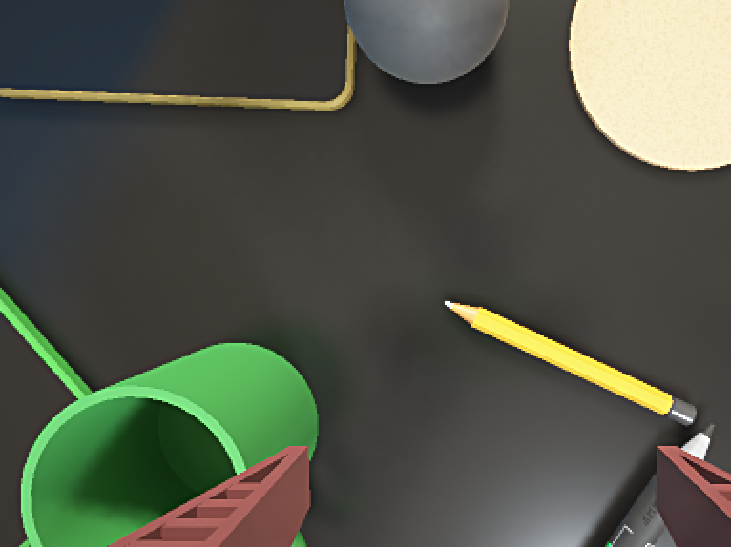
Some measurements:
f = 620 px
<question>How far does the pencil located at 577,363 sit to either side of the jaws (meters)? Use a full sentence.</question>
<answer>The side-to-side move that centers the gripper on the pencil located at 577,363 is 0.038 meters right.</answer>
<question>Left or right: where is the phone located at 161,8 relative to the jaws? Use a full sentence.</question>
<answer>To line up with the phone located at 161,8, the gripper must shift left.</answer>
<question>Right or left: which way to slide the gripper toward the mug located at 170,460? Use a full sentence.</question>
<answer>Relative to the gripper, the mug located at 170,460 is on the left.</answer>
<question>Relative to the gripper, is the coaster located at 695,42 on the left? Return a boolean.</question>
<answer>False</answer>
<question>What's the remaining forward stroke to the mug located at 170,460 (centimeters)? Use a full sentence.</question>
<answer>Moving straight along its axis, the tool tip reaches the level of the mug located at 170,460 after 8.4 centimeters.</answer>
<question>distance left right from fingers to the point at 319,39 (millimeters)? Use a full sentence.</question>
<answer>For the fingers to line up with the point at 319,39, the hand should shift 61 millimeters left.</answer>
